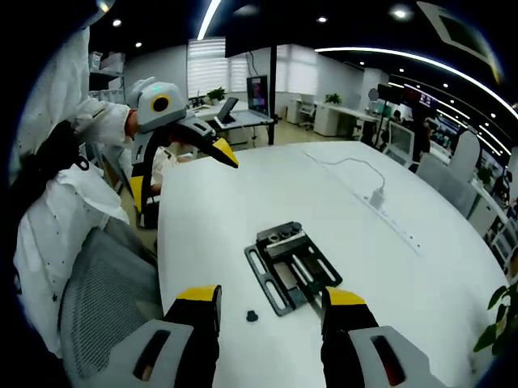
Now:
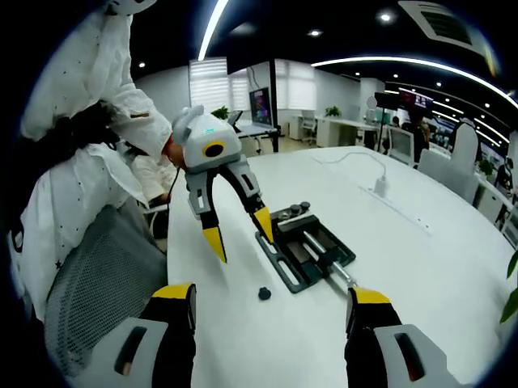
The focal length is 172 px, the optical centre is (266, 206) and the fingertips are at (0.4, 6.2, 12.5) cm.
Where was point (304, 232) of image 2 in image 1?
[293, 256]
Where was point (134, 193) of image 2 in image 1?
[113, 211]
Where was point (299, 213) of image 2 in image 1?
[290, 235]
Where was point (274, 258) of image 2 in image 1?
[263, 279]
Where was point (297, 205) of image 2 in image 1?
[288, 226]
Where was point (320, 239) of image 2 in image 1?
[308, 264]
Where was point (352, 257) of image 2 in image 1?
[339, 281]
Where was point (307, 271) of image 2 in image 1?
[293, 296]
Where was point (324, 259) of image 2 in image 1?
[311, 289]
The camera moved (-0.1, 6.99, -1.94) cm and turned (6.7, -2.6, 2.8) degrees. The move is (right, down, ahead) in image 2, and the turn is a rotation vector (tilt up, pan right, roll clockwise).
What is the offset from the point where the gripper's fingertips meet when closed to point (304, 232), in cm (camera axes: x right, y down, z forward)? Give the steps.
Same point in image 1: (293, 256)
Lens distortion: small
Corrected for the turn = (293, 256) rotated by (-6.7, 2.6, -2.8) degrees = (305, 278)
Shift in y = 278 - 232 = 46 px
Pixels from centre = 278 - 206 = 72 px
Depth = (focal length * move down - pixels from centre * move ahead) / shift = (172 * 6.99 - 72 * (-1.94)) / 46 = (1202.28 - (-139.68)) / 46 = 1341.96 / 46 = 29.2 cm
Right of the camera: about 6.6 cm
Down from the camera: about 4.5 cm
From the fingertips = (right, down, depth) - fingertips = (6.6, 4.5, 29.2) - (0.4, 6.2, 12.5) = (6.2, -1.7, 16.7) cm
Between the fingers? no
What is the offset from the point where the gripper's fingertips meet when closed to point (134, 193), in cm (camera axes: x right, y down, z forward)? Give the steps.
Same point in image 1: (113, 211)
Lens distortion: too large to triangulate
Estimated depth: about 22.4 cm
Right of the camera: about -21.9 cm
Down from the camera: about -2.1 cm
From the fingertips = (right, down, depth) - fingertips = (-21.9, -2.1, 22.4) - (0.4, 6.2, 12.5) = (-22.3, -8.3, 9.9) cm
Between the fingers? no
